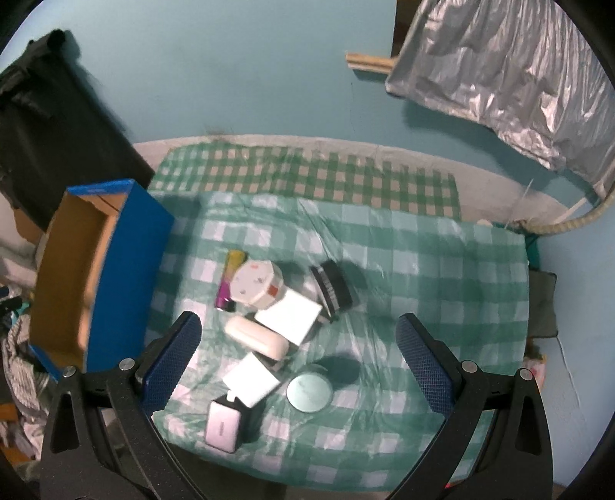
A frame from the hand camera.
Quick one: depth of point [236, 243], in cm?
Around 31.5cm.
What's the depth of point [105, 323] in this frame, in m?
Around 0.204m.
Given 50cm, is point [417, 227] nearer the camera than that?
Yep.
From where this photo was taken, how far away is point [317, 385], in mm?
Around 188mm.
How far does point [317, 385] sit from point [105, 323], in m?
Around 0.251m.
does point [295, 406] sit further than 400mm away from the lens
Nope.
